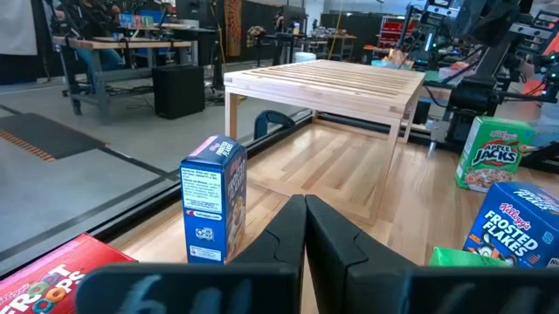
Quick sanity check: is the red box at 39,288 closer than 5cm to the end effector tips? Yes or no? no
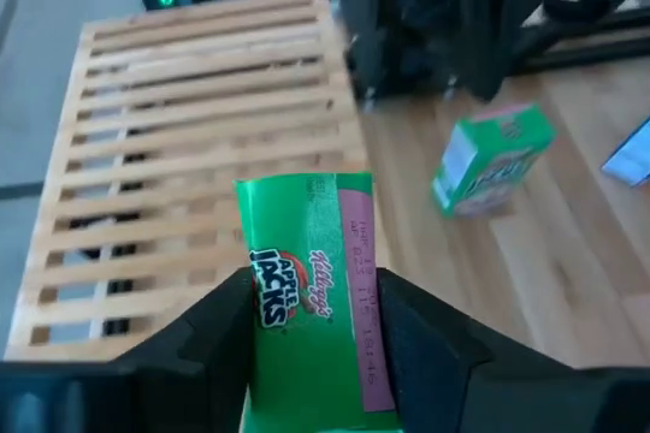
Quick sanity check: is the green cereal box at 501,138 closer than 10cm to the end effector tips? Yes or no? no
